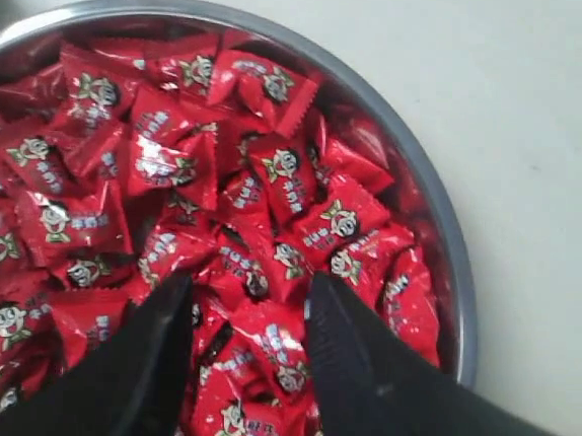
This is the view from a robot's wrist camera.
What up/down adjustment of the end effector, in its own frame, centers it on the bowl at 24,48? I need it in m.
Up 0.050 meters.
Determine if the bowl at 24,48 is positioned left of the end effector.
Yes.
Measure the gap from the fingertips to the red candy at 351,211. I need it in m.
~0.091 meters.
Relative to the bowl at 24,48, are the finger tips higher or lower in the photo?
Lower.
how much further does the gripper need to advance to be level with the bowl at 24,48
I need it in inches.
~3.9 inches.
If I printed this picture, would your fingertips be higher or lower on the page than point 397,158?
Lower.
